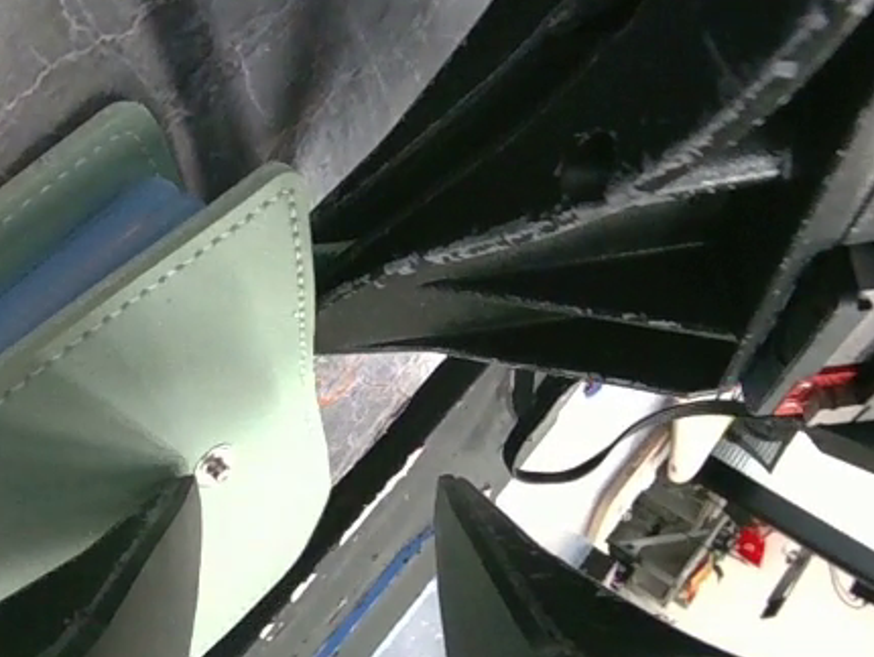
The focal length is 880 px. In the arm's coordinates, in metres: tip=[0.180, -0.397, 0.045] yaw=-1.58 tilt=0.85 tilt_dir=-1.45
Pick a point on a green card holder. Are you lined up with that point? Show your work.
Green card holder: at (159, 381)
Going straight down, the gripper lands at: (249, 442)
Offset right in the picture ≈ -0.017 m
Offset up in the picture ≈ 0.029 m
Picture right, in the arm's axes = (cos(yaw), sin(yaw)) = (cos(-1.58), sin(-1.58)) = (-0.009, -1.000)
Picture up, in the arm's axes = (-sin(yaw), cos(yaw)) = (1.000, -0.009)
Move = offset right × picture right + offset up × picture up = -0.017 × (-0.009, -1.000) + 0.029 × (1.000, -0.009) = (0.029, 0.017) m
New position = tip + move = (0.180, -0.397) + (0.029, 0.017) = (0.209, -0.380) m
Length of the move = √(0.029² + 0.017²) = 0.034 m
Lined up (within 0.02 m)? 0.034 ≥ 0.02, so no
